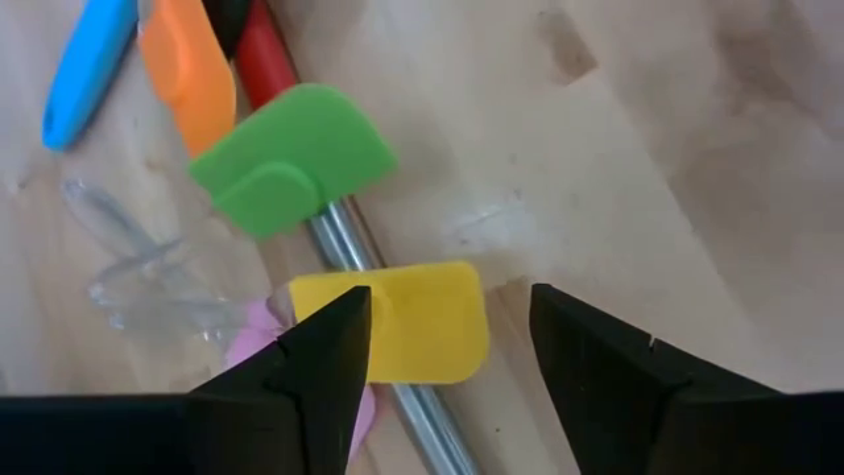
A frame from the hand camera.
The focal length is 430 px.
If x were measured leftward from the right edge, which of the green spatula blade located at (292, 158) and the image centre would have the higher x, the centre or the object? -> the object
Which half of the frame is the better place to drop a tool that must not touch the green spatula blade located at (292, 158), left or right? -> right
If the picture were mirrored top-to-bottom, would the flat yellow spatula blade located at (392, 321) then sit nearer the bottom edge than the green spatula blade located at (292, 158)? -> no
